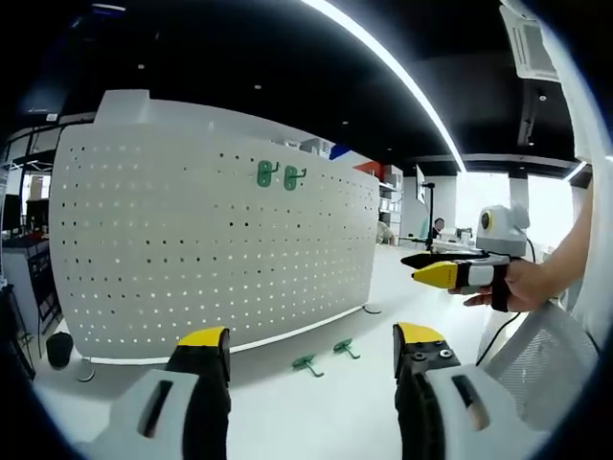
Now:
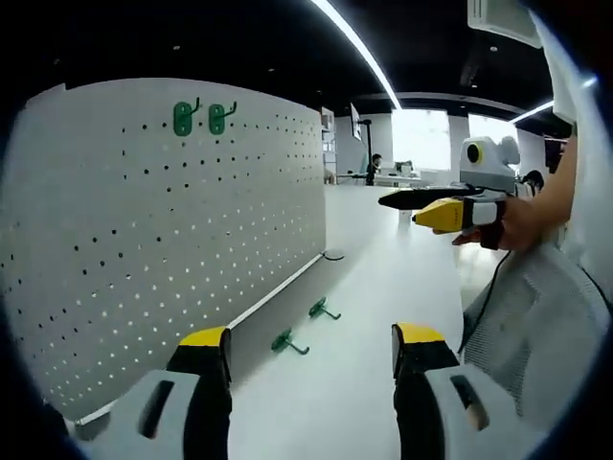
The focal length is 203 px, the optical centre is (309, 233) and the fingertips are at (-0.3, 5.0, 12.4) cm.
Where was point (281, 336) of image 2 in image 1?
[303, 358]
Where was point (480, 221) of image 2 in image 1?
[476, 282]
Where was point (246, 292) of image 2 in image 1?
[276, 322]
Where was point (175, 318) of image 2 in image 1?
[209, 321]
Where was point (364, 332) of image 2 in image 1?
[380, 372]
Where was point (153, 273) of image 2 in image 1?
[202, 282]
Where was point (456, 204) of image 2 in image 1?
[450, 266]
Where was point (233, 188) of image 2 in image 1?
[295, 234]
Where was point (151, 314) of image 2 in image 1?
[191, 311]
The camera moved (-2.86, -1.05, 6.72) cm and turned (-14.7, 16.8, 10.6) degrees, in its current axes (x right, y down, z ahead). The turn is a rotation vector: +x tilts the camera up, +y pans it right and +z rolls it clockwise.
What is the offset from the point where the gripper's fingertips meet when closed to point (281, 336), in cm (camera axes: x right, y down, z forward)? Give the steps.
In image 1: (303, 358)
Lens distortion: too large to triangulate
Depth ≈ 25.9 cm
Right of the camera ≈ -4.0 cm
Down from the camera ≈ 14.5 cm
From the fingertips = (right, down, depth) − fingertips = (-4.0, 14.5, 25.9) − (-0.3, 5.0, 12.4) = (-3.7, 9.5, 13.5) cm
Between the fingers? no
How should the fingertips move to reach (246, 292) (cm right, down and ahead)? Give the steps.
In image 1: (276, 322)
Lens distortion: too large to triangulate
Depth ≈ 32.0 cm
Right of the camera ≈ -10.6 cm
Down from the camera ≈ 9.9 cm
From the fingertips = (right, down, depth) − fingertips = (-10.6, 9.9, 32.0) − (-0.3, 5.0, 12.4) = (-10.3, 4.9, 19.6) cm
Between the fingers? no
